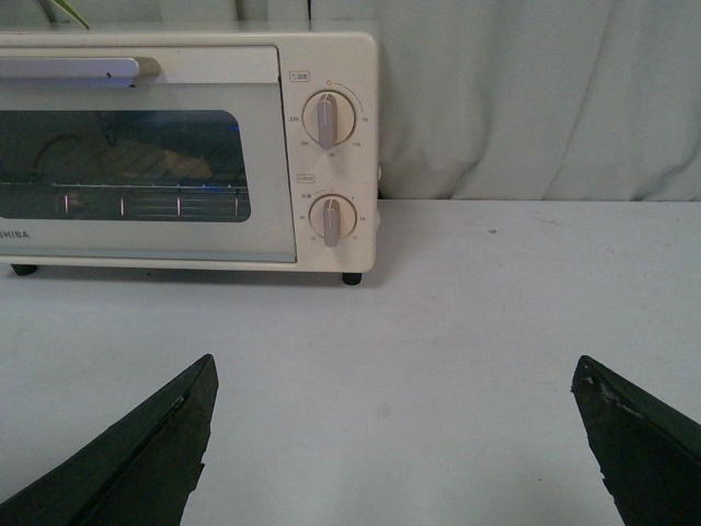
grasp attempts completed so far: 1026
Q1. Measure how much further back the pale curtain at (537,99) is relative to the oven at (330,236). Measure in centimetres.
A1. roughly 15 cm

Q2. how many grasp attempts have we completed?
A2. We have completed 1026 grasp attempts.

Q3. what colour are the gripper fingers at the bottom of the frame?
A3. The gripper fingers are black.

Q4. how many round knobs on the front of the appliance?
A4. Two knobs

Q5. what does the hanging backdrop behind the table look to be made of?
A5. Fabric

